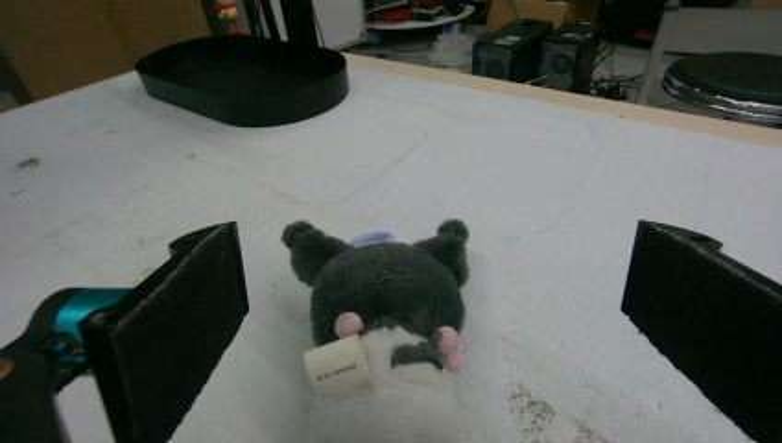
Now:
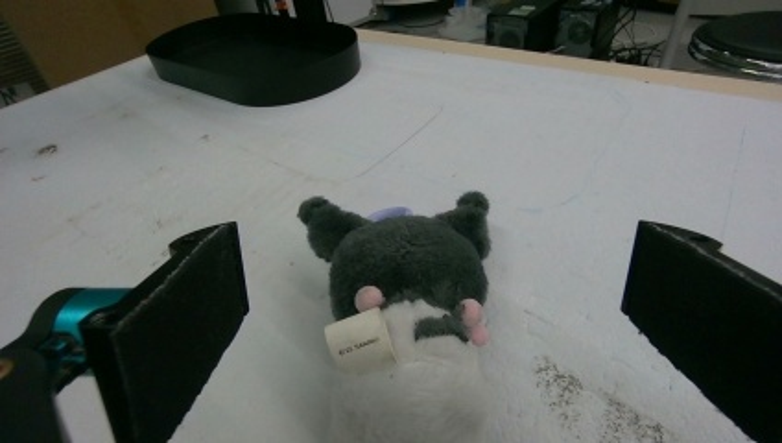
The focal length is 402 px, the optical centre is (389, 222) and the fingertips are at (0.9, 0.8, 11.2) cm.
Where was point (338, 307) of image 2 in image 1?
[318, 332]
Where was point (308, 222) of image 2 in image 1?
[292, 246]
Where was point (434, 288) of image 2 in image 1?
[412, 316]
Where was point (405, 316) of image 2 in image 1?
[383, 343]
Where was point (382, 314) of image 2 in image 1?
[361, 341]
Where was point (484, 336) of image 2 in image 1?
[459, 363]
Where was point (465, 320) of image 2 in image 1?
[442, 347]
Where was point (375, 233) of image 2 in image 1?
[356, 260]
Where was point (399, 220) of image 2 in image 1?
[380, 247]
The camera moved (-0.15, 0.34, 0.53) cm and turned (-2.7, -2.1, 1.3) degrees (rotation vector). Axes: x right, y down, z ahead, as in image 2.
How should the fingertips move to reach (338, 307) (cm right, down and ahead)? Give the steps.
In image 1: (318, 332)
Lens distortion: small
With the camera's turn undone = (318, 332) rotated by (2.7, 2.1, -1.3) degrees = (336, 313)
Shift in y = 313 - 307 = 6 px, too small to triangulate
Estimated depth: about 15.3 cm
Right of the camera = (x - centre x) * depth / focal length = (338 - 389) * 15.3 / 402 = -1.9 cm
Down from the camera = (y - centre y) * depth / focal length = (307 - 222) * 15.3 / 402 = 3.2 cm
Offset = (right, down, depth) - fingertips = (-1.9, 3.2, 15.3) - (0.9, 0.8, 11.2) = (-2.8, 2.4, 4.1) cm
Would closing now pinch that exact spot? no
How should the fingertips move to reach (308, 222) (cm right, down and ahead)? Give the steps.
In image 1: (292, 246)
Lens distortion: small
With the camera's turn undone = (292, 246) rotated by (2.7, 2.1, -1.3) degrees = (308, 229)
Shift in y = 229 - 222 = 7 px, too small to triangulate
Estimated depth: about 19.3 cm
Right of the camera = (x - centre x) * depth / focal length = (308 - 389) * 19.3 / 402 = -3.9 cm
Down from the camera = (y - centre y) * depth / focal length = (222 - 222) * 19.3 / 402 = 0.0 cm
Offset = (right, down, depth) - fingertips = (-3.9, 0.0, 19.3) - (0.9, 0.8, 11.2) = (-4.8, -0.8, 8.1) cm
Would closing now pinch that exact spot? no
